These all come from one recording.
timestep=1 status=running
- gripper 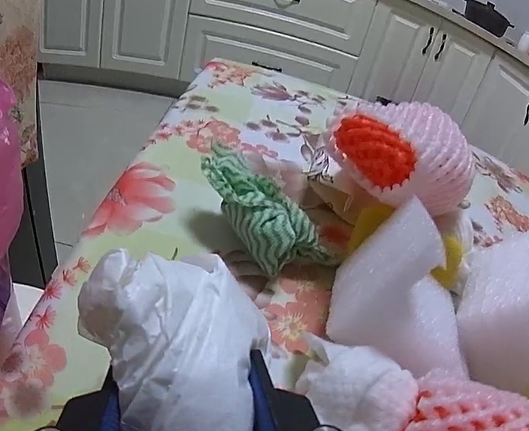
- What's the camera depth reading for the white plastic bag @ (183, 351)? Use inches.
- Approximately 3.6 in
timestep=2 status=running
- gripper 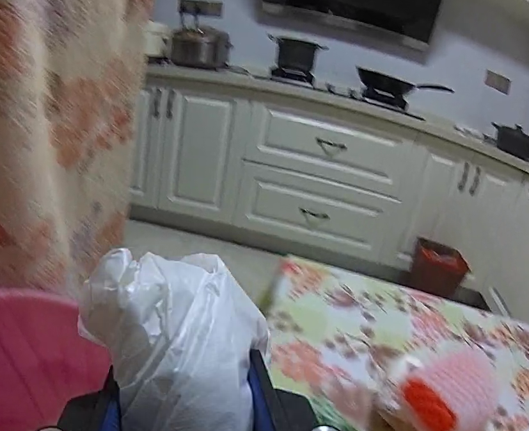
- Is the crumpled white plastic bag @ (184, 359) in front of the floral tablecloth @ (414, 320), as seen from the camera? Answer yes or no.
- Yes
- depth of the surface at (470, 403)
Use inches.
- Approximately 9.2 in
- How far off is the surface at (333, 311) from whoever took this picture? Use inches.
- Approximately 19.0 in
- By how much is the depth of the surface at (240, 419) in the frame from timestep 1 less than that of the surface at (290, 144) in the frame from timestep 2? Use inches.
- 63.0 in
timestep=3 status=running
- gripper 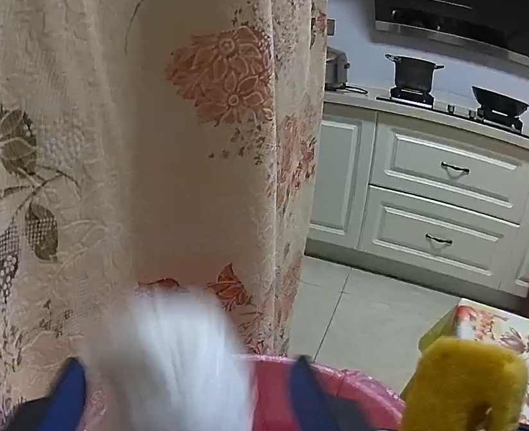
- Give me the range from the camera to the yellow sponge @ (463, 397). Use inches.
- Approximately 5.7 in
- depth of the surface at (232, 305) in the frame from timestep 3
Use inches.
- Approximately 11.7 in
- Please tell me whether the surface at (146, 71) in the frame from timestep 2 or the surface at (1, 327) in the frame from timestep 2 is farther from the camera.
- The surface at (146, 71) in the frame from timestep 2
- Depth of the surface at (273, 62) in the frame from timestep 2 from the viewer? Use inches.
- Approximately 81.3 in
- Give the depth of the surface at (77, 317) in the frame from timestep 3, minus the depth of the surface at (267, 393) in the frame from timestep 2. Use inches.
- 3.9 in
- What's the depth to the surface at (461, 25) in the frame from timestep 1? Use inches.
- Approximately 55.2 in
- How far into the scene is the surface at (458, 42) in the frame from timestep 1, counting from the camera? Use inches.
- Approximately 57.5 in
